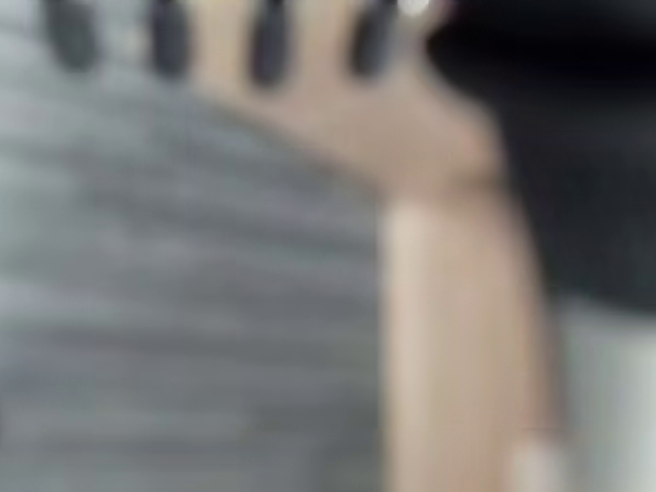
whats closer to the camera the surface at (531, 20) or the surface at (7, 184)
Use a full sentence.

Looking at the surface at (531, 20) and the surface at (7, 184), what sits nearer the lens is the surface at (531, 20).

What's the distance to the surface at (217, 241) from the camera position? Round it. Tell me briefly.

The surface at (217, 241) is at a depth of 65 centimetres.

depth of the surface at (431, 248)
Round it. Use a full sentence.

The picture puts the surface at (431, 248) at a depth of 76 centimetres.

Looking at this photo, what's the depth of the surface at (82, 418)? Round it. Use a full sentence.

The surface at (82, 418) has a depth from the camera of 55 centimetres.

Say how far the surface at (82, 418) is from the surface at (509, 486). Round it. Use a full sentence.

The distance of the surface at (82, 418) from the surface at (509, 486) is about 42 centimetres.

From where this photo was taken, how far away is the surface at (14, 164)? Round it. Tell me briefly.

The scene depth at the surface at (14, 164) is 56 centimetres.

